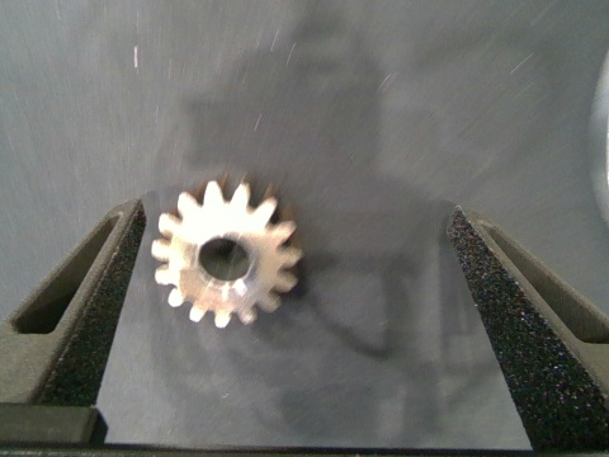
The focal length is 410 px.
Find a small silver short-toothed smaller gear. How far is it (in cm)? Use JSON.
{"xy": [235, 272], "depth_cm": 12.8}
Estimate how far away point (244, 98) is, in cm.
13.1
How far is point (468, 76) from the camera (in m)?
0.128
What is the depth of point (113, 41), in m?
0.128
